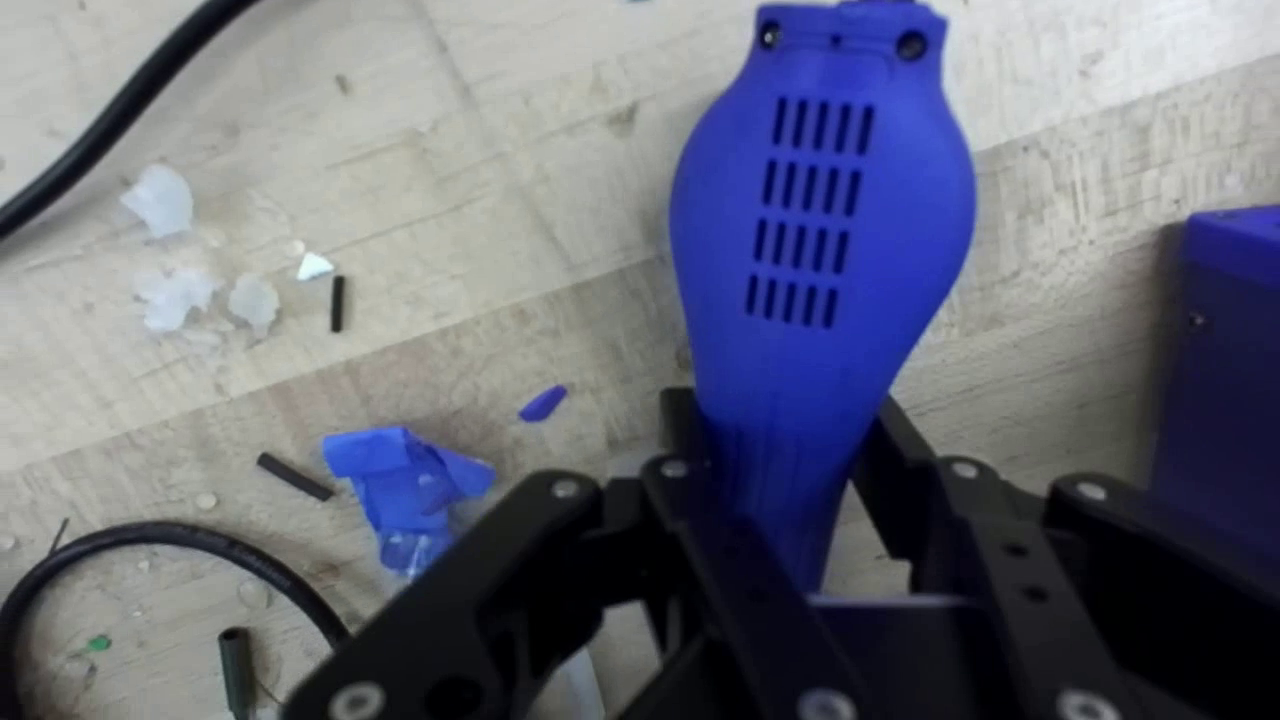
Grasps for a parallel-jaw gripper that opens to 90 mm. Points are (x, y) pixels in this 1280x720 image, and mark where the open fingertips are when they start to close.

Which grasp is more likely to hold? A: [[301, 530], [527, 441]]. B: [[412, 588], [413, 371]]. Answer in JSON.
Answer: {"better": "B", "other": "slips"}

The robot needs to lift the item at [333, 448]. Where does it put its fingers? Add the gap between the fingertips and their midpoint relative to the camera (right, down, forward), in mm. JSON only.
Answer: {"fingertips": [[368, 328], [447, 617]], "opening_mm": 89, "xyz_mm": [-62, 32, 194]}

